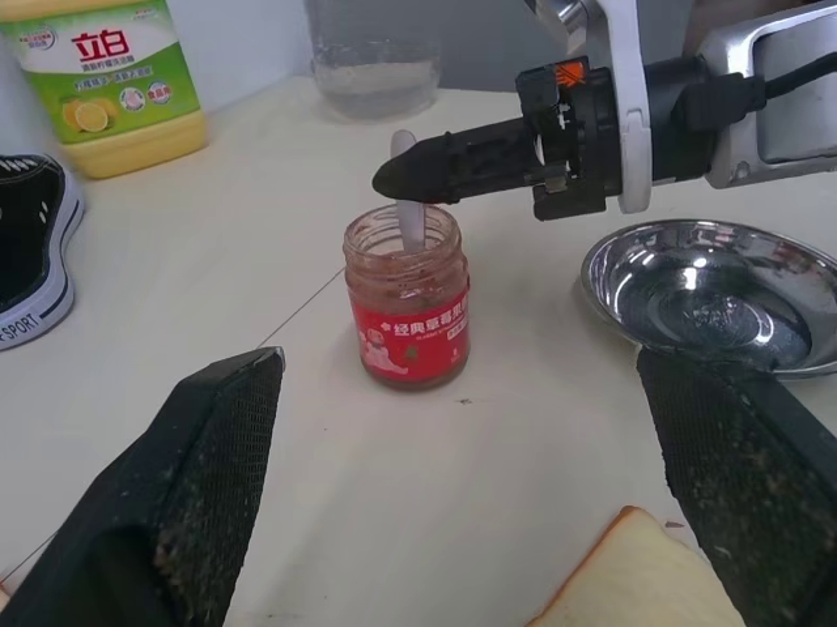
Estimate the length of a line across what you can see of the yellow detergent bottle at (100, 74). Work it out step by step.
Actual size ≈ 13.6 cm
Opposite edges: (39, 95), (179, 48)
Size in pixels = √((179 − 39)² + (95 − 48)²) = 148 px
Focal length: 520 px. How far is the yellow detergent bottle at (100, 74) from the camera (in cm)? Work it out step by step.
Depth = focal length × actual size / size in pixels = 520 × 13.6 / 148 = 47.8 cm
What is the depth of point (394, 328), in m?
0.23
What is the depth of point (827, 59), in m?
0.15
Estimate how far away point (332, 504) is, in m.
0.22
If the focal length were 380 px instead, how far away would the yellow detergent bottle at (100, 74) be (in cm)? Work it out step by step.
Depth = focal length × actual size / size in pixels = 380 × 13.6 / 148 = 34.9 cm
